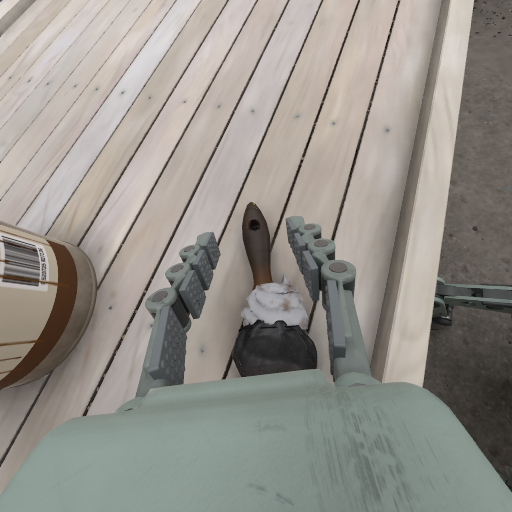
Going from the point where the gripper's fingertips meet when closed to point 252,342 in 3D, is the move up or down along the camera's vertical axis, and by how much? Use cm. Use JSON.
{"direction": "down", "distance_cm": 8.0}

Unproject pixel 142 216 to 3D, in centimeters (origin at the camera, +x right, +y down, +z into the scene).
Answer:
(-14.5, -5.1, 25.5)

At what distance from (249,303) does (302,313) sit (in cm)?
4.8

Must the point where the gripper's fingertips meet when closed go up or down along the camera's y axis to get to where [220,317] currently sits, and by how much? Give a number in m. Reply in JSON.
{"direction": "down", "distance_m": 0.070}

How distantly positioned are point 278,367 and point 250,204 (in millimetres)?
160

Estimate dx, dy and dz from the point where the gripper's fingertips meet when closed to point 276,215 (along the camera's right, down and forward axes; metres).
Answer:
(0.027, -0.040, 0.080)

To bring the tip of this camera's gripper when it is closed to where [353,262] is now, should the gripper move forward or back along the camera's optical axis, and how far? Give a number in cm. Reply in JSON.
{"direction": "forward", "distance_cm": 5.3}

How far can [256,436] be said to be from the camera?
3.4cm

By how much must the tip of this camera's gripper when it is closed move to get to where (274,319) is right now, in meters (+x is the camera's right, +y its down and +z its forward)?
(0.020, 0.062, 0.025)

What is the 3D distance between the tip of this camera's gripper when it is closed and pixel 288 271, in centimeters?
7.4

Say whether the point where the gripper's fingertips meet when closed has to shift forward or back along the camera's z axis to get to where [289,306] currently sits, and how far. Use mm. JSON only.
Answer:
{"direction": "forward", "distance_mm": 26}

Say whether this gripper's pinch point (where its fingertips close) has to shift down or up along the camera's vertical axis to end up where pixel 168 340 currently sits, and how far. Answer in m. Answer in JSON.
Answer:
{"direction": "down", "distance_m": 0.041}

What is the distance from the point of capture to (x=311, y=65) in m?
0.294

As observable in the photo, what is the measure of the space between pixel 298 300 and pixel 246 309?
0.158 feet

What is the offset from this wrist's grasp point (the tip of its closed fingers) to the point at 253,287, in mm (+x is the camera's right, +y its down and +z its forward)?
(1, 37, 43)

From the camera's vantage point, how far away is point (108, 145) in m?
0.302

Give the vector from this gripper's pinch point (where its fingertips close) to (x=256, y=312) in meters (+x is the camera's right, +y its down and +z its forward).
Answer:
(0.004, 0.057, 0.029)

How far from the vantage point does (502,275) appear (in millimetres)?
619

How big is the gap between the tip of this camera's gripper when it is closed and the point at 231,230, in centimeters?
8.9

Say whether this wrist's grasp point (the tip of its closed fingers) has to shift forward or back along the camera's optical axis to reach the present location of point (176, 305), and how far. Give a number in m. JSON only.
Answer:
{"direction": "back", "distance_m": 0.051}
